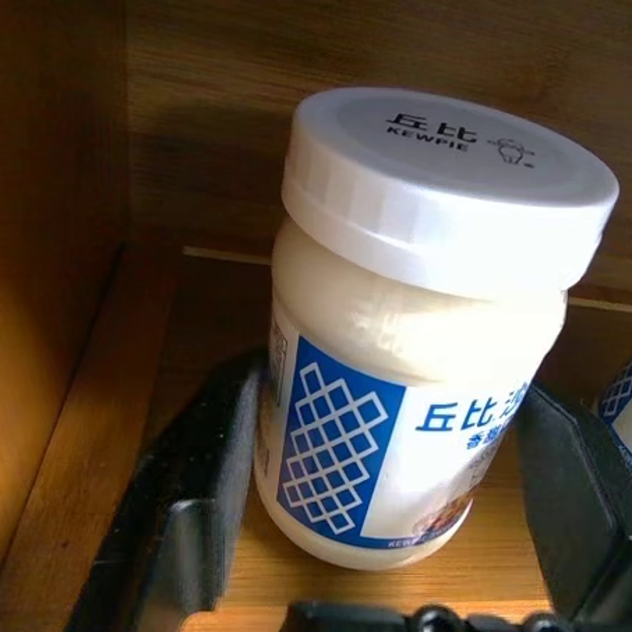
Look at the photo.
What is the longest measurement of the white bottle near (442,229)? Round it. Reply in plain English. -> In the real world, the longest dimension of the white bottle near (442,229) is about 4 inches.
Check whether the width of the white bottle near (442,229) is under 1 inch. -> no
